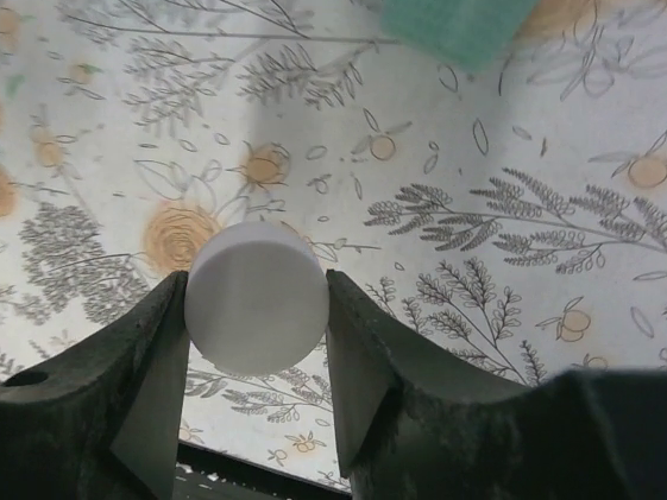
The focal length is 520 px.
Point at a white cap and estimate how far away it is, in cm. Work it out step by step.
Pixel: (257, 289)
Edges: (256, 222), (256, 374)
Size in the image = 374 − 222 = 152 px
True size ≈ 4.1 cm
Depth = focal length × true size / size in the image = 520 × 4.1 / 152 = 14.0 cm
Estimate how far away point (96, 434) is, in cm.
6.5
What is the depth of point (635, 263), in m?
0.18
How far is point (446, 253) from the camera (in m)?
0.20
